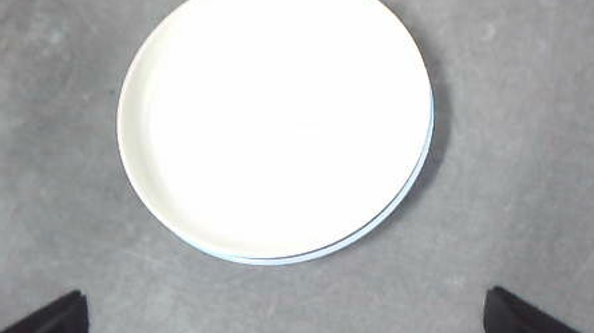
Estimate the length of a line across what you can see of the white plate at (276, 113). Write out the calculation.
Actual size ≈ 21.3 cm
Edges: (117, 117), (434, 117)
Size in the image = 434 - 117 = 317 px
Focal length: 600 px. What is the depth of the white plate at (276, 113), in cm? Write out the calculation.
Depth = focal length · actual size / size in the image = 600 · 21.3 / 317 = 40.3 cm
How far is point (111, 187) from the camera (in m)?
0.425
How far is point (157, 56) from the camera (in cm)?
44.6
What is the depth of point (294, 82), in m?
0.426
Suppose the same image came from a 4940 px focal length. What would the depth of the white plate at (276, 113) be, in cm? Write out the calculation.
Depth = focal length · actual size / size in the image = 4940 · 21.3 / 317 = 331.9 cm
